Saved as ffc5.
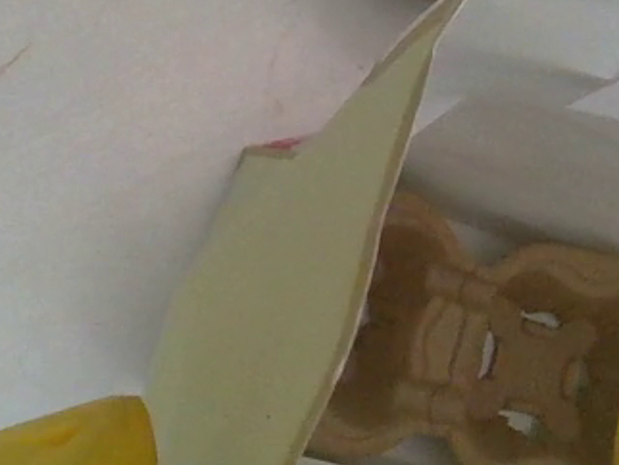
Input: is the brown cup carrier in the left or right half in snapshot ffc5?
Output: right
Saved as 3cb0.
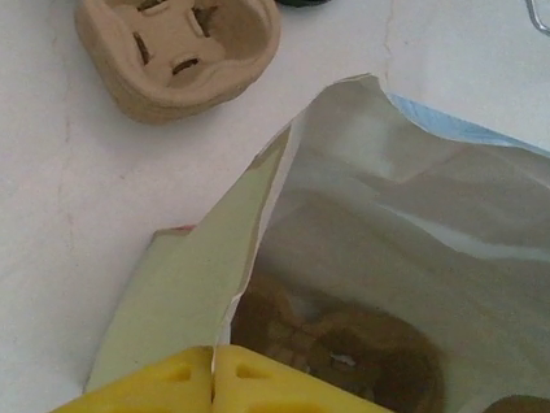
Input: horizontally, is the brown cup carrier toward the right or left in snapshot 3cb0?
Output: left
